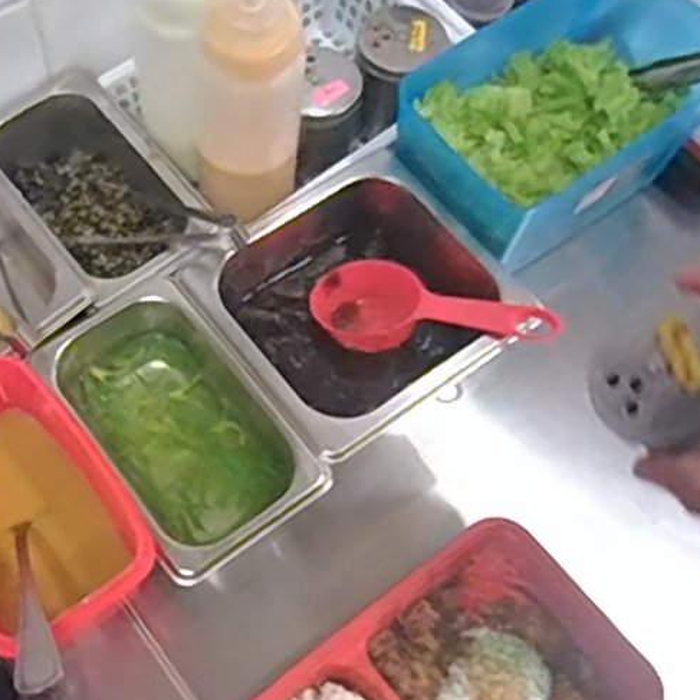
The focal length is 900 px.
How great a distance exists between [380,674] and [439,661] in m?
0.036

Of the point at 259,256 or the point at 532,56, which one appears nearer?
the point at 259,256

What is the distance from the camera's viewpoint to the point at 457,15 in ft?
2.301

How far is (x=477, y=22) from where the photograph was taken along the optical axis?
2.354 ft

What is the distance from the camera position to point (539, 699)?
1.665 feet

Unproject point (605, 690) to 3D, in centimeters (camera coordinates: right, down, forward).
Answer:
(14.4, 19.5, 51.4)

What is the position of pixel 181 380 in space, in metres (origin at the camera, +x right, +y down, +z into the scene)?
(-0.109, 0.020, 0.570)

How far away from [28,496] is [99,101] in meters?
0.279

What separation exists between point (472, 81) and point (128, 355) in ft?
1.008

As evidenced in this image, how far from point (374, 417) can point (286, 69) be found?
0.207 metres

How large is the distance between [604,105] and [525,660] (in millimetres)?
367

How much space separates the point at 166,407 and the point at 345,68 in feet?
0.869

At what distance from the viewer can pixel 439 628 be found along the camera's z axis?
0.523 m

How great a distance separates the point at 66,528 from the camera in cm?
51.0

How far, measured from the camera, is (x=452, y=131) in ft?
2.016

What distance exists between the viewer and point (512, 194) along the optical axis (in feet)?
1.962

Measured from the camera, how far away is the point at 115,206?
0.633 meters

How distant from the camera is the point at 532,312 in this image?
1.859 feet

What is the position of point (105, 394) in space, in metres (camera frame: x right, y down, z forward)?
(-0.155, 0.029, 0.556)
